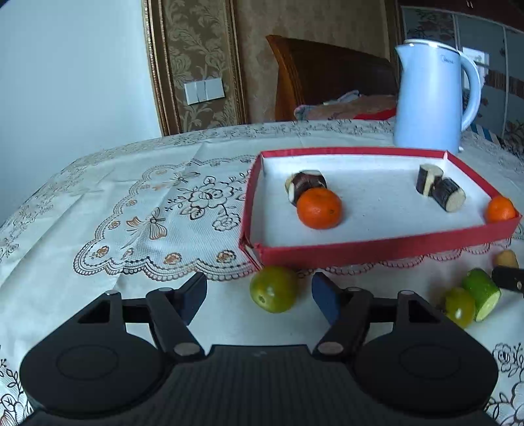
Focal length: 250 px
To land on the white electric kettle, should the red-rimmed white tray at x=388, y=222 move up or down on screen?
up
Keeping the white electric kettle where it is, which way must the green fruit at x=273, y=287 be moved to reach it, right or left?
right
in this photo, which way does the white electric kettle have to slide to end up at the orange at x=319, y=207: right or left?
left
